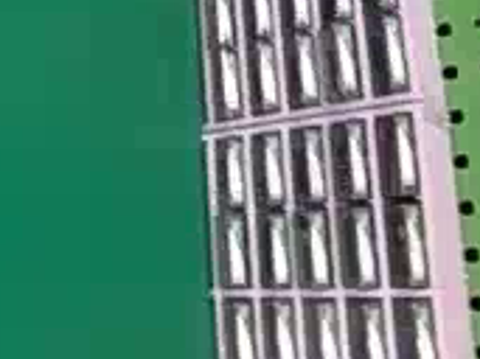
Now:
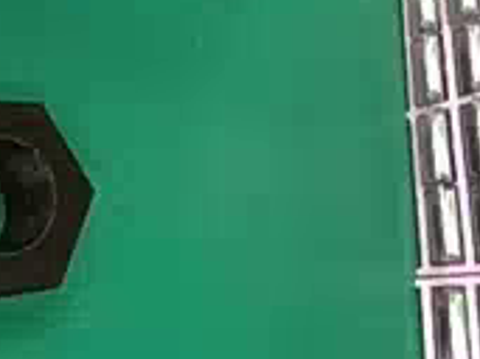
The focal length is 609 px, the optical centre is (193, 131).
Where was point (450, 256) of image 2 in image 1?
[232, 112]
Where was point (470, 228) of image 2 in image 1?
[247, 87]
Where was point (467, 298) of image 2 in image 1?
[244, 146]
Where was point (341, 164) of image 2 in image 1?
[133, 28]
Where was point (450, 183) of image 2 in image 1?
[231, 48]
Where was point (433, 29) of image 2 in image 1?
out of view
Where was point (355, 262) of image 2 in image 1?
[146, 117]
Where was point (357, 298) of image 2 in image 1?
[149, 149]
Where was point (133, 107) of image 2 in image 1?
out of view
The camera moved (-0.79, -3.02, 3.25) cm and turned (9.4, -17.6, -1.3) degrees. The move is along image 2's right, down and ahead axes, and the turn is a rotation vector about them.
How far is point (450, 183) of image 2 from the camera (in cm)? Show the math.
Same point in image 1: (231, 48)
Lens distortion: small
With the camera's turn undone = (231, 48) rotated by (-9.4, 17.6, 1.3) degrees = (429, 150)
Parallax in y = 150 - 183 = -33 px
Pixels from centre = 150 - 131 = 19 px
Depth = (focal length * move down - pixels from centre * move ahead) / parallax = (609 * (-3.02) - 19 * 3.25) / (-33) = (-1839.18 - 61.75) / (-33) = -1900.93 / (-33) = 57.6 cm
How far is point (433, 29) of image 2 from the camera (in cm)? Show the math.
Same point in image 1: out of view, so can't triangulate
Estimated depth ≈ 62.5 cm
